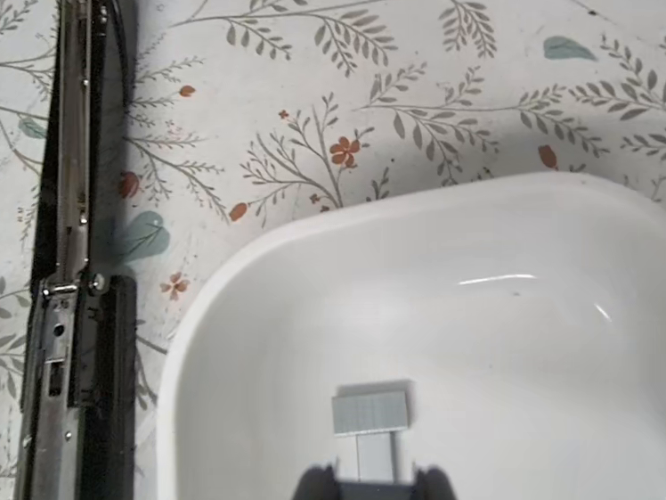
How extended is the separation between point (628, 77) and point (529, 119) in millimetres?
46

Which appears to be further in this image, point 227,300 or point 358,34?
point 358,34

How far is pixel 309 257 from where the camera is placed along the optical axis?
0.193m

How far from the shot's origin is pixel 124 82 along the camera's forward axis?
272mm

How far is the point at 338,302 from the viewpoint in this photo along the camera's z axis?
230 mm

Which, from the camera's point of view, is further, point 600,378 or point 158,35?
point 158,35

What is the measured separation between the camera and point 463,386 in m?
0.226

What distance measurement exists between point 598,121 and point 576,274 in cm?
6.9

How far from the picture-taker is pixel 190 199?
0.263m

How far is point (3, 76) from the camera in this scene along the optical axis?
0.294 meters

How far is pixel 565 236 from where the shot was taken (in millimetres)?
189

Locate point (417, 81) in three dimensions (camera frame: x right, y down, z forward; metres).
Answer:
(0.037, -0.071, 0.258)

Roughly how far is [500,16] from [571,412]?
0.158 metres

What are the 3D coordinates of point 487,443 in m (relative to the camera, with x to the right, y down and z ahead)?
(0.055, 0.063, 0.221)

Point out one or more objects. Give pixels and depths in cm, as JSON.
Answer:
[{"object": "long black stapler", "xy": [71, 290], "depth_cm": 23.4}]

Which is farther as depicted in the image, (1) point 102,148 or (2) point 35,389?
(1) point 102,148

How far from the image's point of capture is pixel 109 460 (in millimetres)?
232

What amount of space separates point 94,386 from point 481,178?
0.534ft
